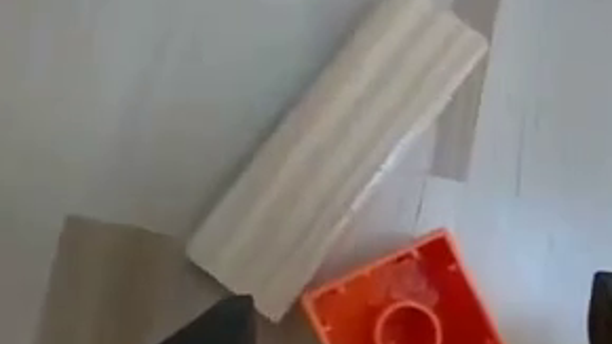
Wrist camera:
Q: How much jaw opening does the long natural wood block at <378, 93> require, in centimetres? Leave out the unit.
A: 2
